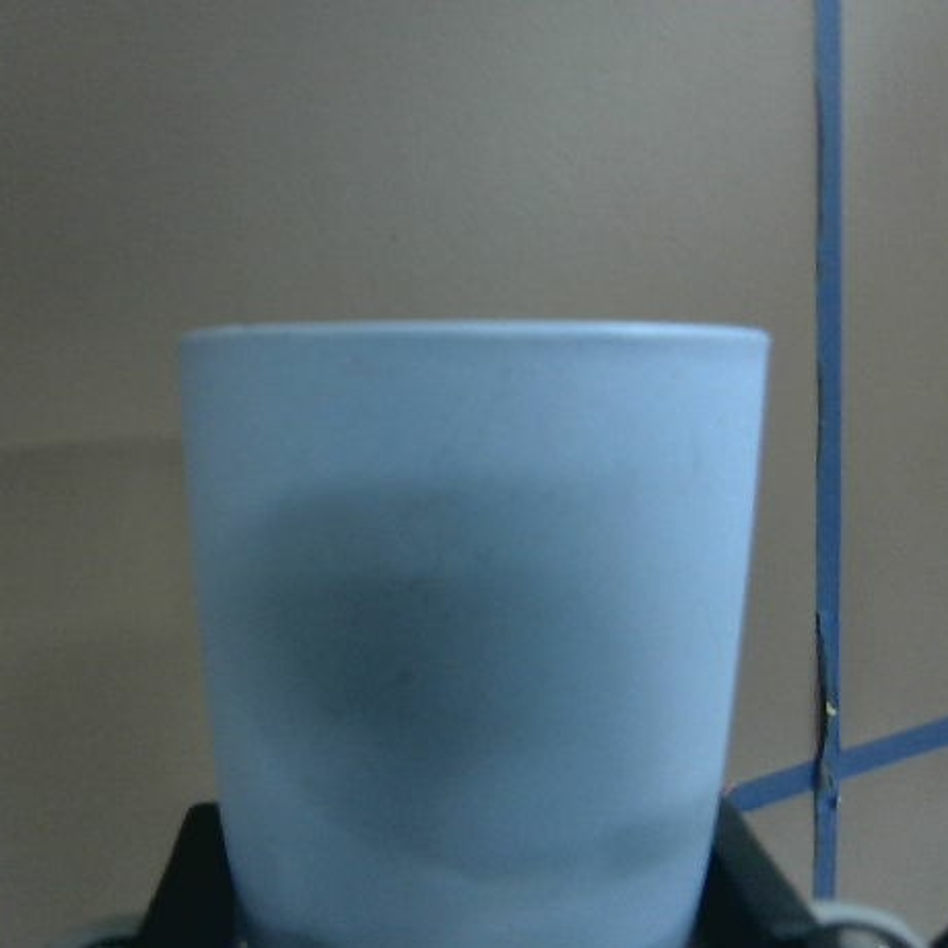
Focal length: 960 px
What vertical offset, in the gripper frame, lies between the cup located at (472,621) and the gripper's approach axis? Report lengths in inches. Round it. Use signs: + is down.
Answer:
-2
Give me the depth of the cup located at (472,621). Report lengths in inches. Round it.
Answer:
4
